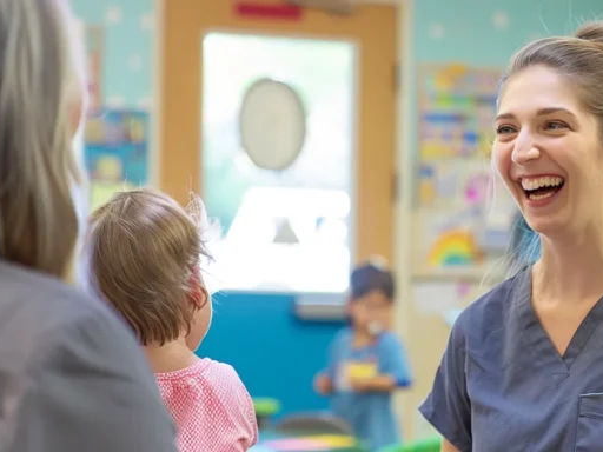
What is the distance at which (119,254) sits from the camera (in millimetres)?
1514

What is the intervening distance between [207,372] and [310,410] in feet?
12.9

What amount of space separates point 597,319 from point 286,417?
2.78 meters

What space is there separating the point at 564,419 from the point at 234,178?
12.7 ft

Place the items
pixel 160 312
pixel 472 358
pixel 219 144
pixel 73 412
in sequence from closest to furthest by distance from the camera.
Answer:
pixel 73 412, pixel 160 312, pixel 472 358, pixel 219 144

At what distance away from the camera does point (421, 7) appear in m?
5.76

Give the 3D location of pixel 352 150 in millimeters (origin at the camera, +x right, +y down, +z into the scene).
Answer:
(229, -339, 5613)

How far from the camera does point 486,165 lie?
5.78 metres

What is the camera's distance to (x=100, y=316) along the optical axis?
0.84 metres

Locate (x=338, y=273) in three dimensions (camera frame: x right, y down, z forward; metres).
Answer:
(0.16, 0.21, 5.51)

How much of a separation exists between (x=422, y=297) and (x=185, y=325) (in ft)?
13.9

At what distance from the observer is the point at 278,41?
18.0ft

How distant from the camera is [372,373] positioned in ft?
14.1

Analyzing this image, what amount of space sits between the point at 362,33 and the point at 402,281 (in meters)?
1.13

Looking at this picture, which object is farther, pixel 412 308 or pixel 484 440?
pixel 412 308

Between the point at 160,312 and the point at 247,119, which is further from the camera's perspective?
the point at 247,119

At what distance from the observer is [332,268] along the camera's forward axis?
5.51 m

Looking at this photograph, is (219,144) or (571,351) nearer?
(571,351)

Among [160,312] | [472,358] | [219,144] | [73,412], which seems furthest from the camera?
[219,144]

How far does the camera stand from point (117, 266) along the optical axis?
1.51 meters

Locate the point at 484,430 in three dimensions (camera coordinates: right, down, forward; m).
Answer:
(0.25, 0.28, 1.71)

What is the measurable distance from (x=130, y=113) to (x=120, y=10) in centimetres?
44

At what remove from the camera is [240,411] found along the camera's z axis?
1560 millimetres
